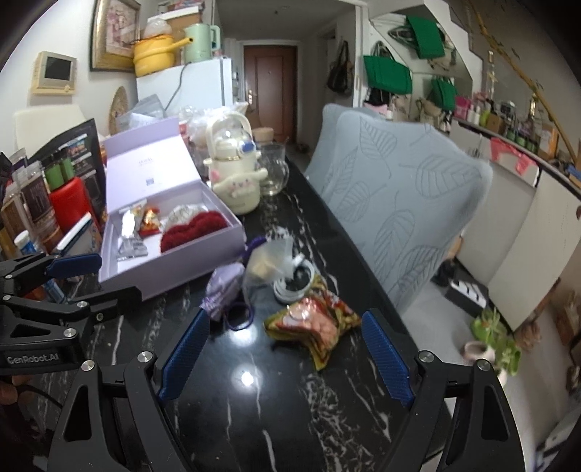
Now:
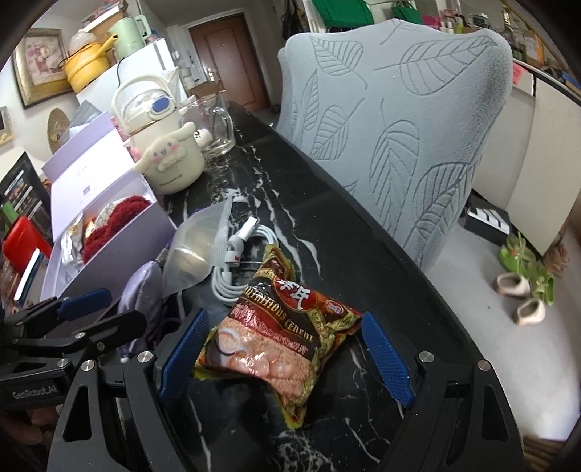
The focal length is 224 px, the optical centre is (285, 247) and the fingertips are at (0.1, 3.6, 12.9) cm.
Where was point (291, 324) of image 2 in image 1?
[328, 312]
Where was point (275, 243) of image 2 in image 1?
[314, 273]
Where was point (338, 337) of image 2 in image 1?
[347, 325]
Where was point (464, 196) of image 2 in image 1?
[434, 269]
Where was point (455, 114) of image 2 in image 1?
[440, 216]
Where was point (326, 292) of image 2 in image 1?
[345, 302]
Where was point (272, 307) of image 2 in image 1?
[323, 302]
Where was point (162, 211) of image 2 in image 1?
[242, 232]
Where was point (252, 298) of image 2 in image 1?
[314, 296]
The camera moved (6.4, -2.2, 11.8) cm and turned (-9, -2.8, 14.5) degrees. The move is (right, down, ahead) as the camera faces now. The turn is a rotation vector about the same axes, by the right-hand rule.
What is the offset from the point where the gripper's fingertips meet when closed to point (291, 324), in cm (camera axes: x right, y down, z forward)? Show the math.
Match in image 1: (328, 312)
Lens distortion: small
With the camera's turn undone = (328, 312) rotated by (9, 2.8, -14.5) degrees = (348, 262)
Shift in y = 262 − 324 = -62 px
Pixels from centre = 262 − 247 = 15 px
Depth = (focal length × move down − pixels from centre × move ahead) / shift = (224 × (-2.2) − 15 × 11.8) / (-62) = (-492.8 − 177) / (-62) = -669.8 / (-62) = 10.8 cm
Right of the camera ≈ 0.3 cm
Down from the camera ≈ 3.9 cm
Offset = (right, down, depth) − fingertips = (0.3, 3.9, 10.8) − (0.1, 3.6, 12.9) = (0.2, 0.3, -2.1) cm
If I closed now, would that point be between the fingertips? yes
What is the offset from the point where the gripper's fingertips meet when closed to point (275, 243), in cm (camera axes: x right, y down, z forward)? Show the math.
Match in image 1: (314, 273)
Lens distortion: small
With the camera's turn undone = (314, 273) rotated by (9, 2.8, -14.5) degrees = (326, 229)
Shift in x = 326 − 275 = 51 px
Pixels from centre = 326 − 285 = 41 px
Depth = (focal length × move right − pixels from centre × move ahead) / shift = (224 × 6.4 − 41 × 11.8) / 51 = (1433.6 − 483.8) / 51 = 949.8 / 51 = 18.6 cm
Right of the camera = (x − centre x) × depth / focal length = (275 − 285) × 18.6 / 224 = -0.8 cm
Down from the camera = (y − centre y) × depth / focal length = (243 − 247) × 18.6 / 224 = -0.3 cm
Offset = (right, down, depth) − fingertips = (-0.8, -0.3, 18.6) − (0.1, 3.6, 12.9) = (-0.9, -3.9, 5.7) cm
If I closed now, would that point be between the fingertips? no
